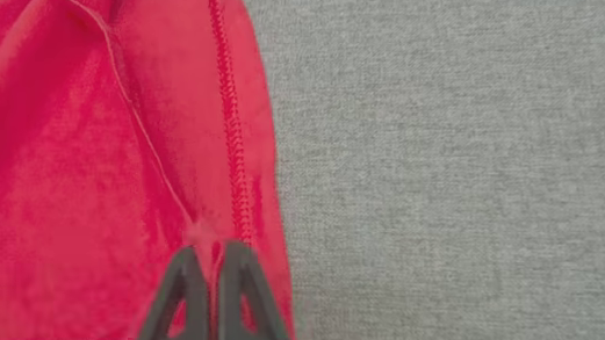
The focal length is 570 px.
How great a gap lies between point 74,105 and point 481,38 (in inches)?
5.55

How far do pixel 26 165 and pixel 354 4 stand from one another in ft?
0.428

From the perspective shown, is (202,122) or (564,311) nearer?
(564,311)

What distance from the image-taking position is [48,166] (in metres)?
0.193

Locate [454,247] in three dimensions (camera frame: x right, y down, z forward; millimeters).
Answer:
(42, 23, 173)

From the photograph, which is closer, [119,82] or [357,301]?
[357,301]

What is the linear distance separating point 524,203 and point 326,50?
0.080m

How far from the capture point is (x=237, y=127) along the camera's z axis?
0.623 feet

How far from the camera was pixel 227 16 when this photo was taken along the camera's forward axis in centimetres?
21.0

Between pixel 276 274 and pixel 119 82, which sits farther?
pixel 119 82

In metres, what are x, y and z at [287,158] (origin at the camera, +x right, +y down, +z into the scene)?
(-0.006, -0.004, 0.189)

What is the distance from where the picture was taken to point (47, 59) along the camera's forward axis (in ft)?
0.655

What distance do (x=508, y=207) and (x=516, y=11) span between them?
70 millimetres

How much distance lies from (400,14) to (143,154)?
0.100m

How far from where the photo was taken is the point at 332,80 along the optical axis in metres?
0.200

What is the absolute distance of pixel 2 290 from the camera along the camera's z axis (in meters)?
0.173

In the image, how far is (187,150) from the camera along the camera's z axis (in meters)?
0.185

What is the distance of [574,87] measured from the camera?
0.626 feet

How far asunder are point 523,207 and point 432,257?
0.096ft

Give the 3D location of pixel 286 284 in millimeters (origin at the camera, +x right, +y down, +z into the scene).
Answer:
(-5, 34, 169)

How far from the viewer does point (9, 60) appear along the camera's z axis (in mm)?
191
